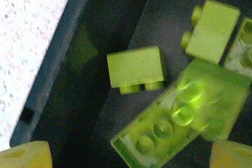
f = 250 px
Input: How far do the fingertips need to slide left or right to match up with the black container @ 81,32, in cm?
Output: left by 2.2 cm
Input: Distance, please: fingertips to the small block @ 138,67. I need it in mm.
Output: 62 mm
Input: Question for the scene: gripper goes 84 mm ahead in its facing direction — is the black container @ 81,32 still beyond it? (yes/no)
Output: no
